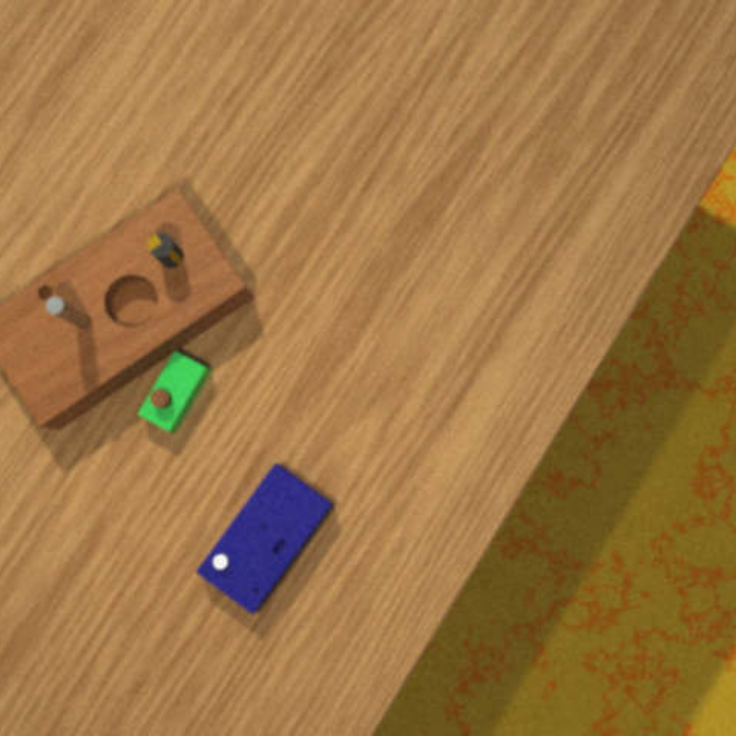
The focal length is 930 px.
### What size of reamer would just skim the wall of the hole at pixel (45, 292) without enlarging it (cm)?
About 1.3 cm

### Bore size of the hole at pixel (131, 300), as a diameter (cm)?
About 4.6 cm

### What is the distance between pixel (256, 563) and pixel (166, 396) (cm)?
About 16.1 cm

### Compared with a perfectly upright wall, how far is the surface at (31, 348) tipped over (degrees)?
About 90 degrees

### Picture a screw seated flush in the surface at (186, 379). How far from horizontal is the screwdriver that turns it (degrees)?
About 89 degrees

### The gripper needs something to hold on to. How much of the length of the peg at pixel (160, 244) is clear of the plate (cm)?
About 3.8 cm

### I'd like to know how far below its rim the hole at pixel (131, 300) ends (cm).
About 2.2 cm

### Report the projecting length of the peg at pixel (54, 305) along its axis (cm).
About 6.6 cm

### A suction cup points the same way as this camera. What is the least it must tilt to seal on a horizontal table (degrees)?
About 8 degrees

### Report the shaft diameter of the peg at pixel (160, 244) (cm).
About 2.1 cm

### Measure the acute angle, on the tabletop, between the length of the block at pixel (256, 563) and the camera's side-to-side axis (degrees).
About 54 degrees

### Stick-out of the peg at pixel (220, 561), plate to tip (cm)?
About 0.9 cm

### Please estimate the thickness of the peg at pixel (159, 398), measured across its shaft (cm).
About 1.6 cm

